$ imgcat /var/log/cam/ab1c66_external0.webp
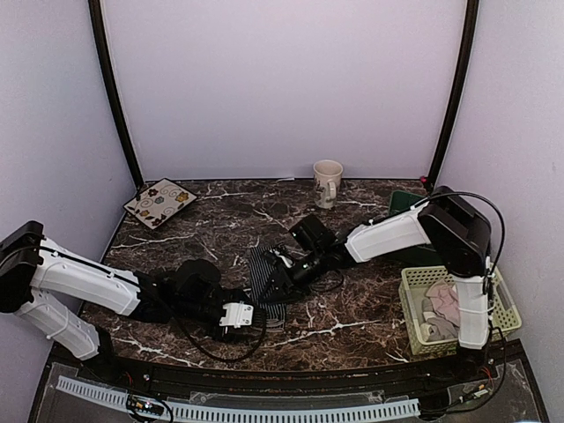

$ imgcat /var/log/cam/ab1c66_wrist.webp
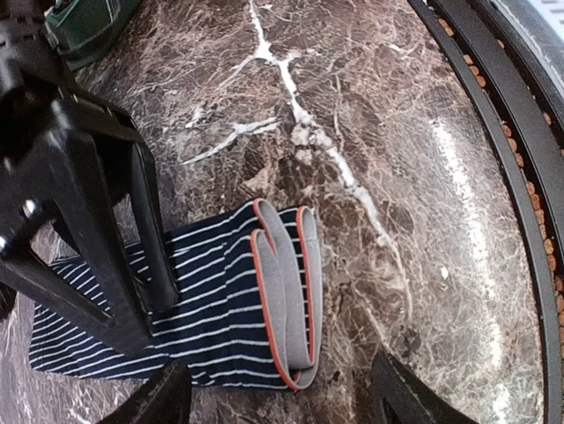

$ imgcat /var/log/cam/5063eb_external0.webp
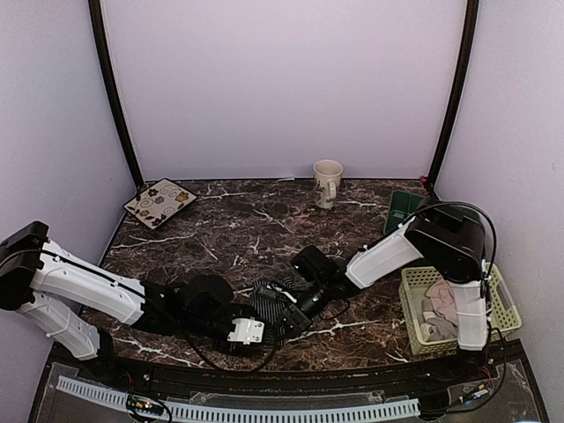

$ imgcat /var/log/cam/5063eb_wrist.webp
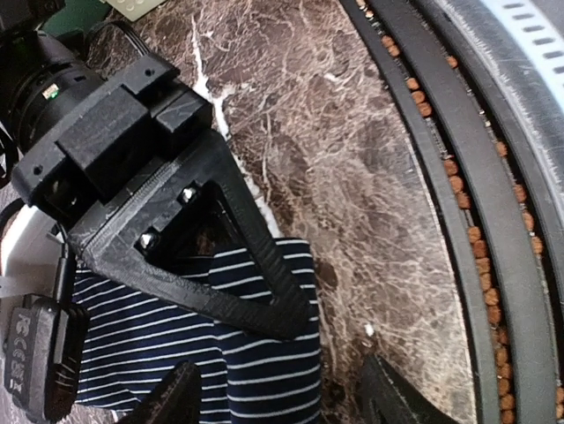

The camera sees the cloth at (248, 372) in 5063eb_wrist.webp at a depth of 0.101 m.
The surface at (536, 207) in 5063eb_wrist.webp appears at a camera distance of 0.101 m.
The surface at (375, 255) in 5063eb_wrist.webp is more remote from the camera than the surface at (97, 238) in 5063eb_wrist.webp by 0.043 m.
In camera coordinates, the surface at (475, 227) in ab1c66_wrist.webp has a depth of 0.116 m.
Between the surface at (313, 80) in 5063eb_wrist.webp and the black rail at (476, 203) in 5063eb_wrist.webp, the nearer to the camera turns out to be the black rail at (476, 203) in 5063eb_wrist.webp.
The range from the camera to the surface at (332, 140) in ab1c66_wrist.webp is 0.157 m.
